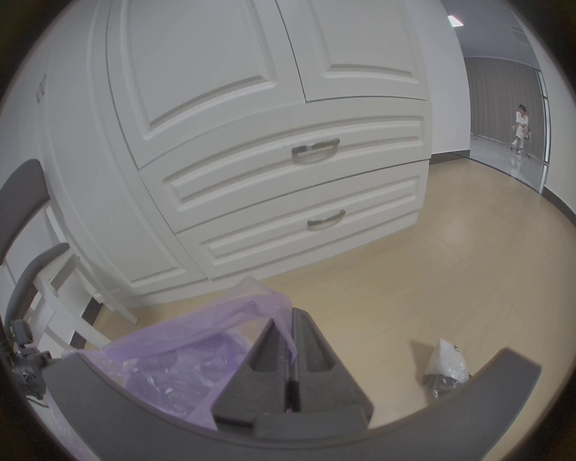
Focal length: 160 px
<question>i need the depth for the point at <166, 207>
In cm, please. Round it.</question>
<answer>Its depth is about 32 cm.</answer>
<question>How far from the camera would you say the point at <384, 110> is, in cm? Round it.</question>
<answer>Approximately 28 cm.</answer>
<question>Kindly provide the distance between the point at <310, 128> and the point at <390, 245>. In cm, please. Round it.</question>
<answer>approx 45 cm</answer>
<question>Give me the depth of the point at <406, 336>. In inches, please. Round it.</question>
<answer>Depth: 10 in.</answer>
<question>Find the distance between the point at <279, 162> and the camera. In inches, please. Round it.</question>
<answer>The camera is 13 in from the point at <279, 162>.</answer>
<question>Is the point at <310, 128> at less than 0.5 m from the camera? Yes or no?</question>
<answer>Yes</answer>
